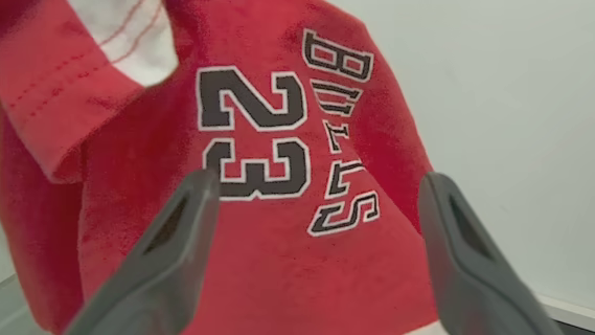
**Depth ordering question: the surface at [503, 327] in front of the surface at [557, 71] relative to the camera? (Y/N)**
Y.

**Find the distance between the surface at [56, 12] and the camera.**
About 12.0 centimetres.

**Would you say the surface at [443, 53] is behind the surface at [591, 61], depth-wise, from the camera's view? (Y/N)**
Y.

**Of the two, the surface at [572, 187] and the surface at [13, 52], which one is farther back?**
The surface at [572, 187].

